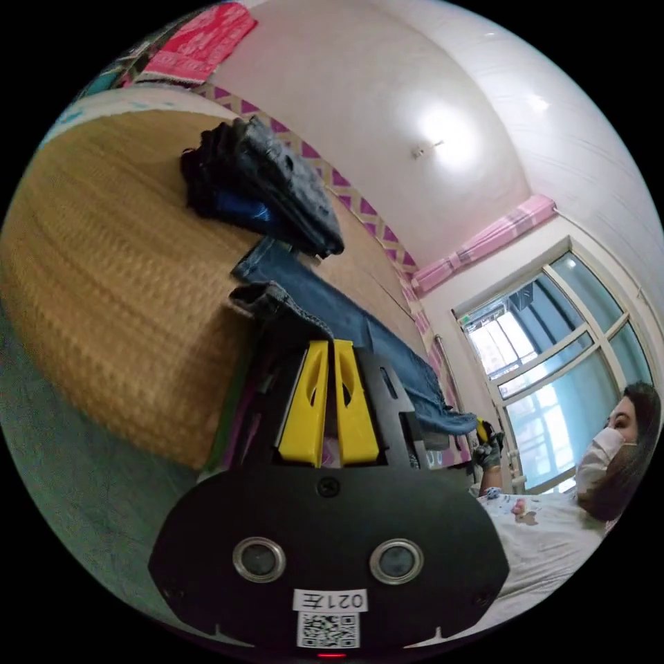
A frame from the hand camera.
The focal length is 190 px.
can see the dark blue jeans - True.
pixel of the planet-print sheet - Not found.
